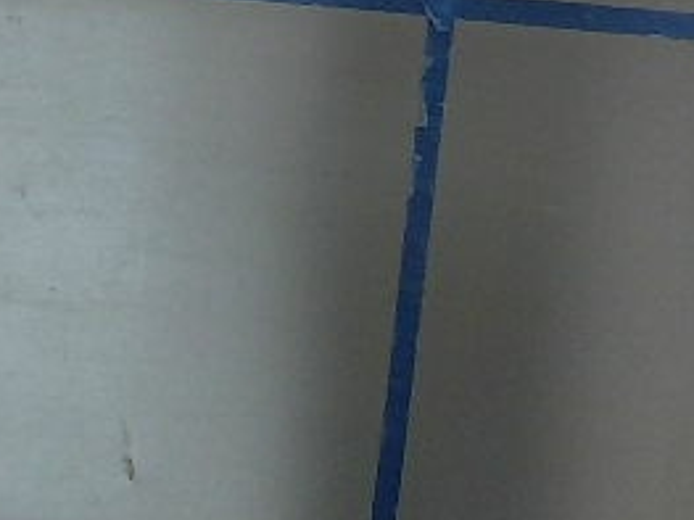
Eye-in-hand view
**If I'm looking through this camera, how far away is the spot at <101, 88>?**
around 451 millimetres

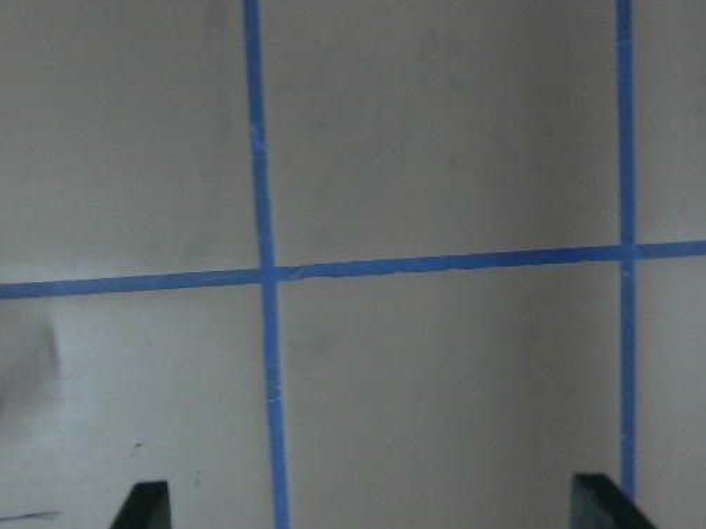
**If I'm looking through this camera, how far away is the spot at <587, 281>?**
around 447 millimetres

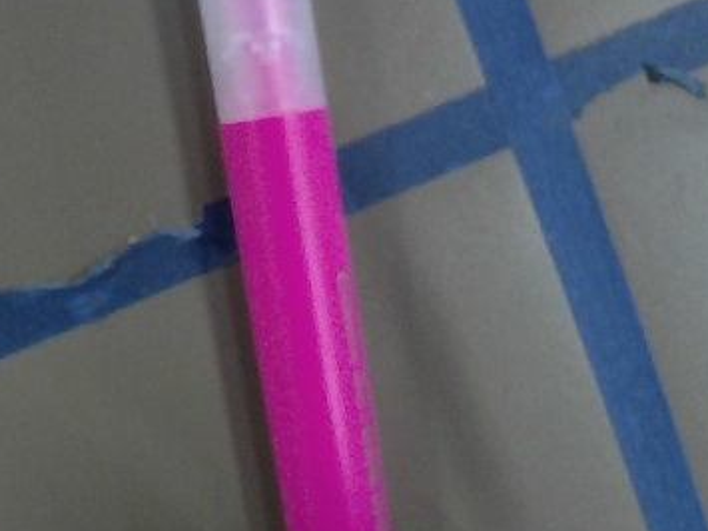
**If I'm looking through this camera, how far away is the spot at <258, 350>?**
around 137 millimetres

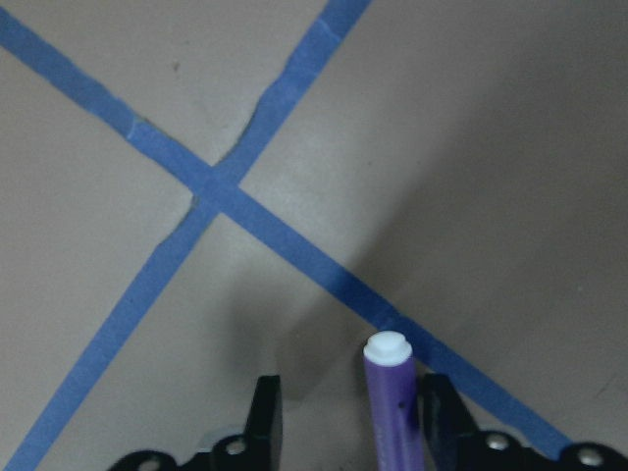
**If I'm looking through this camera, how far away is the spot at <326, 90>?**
around 136 millimetres

